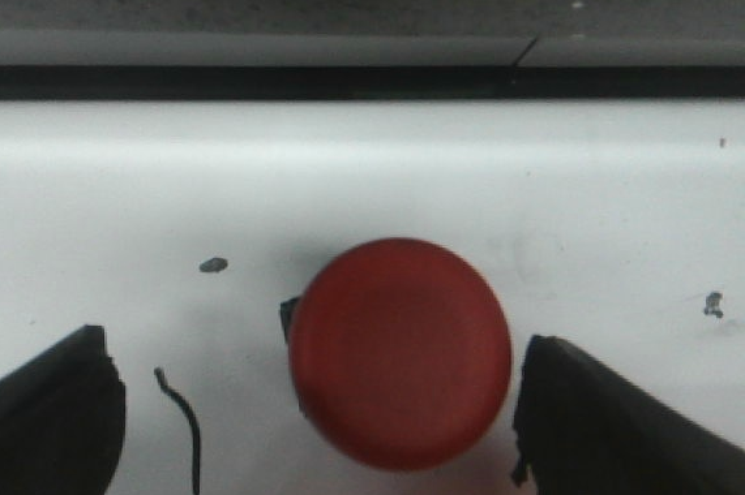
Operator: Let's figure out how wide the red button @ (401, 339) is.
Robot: Around 4.0 cm
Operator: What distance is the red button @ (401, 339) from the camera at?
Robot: Around 11.2 cm
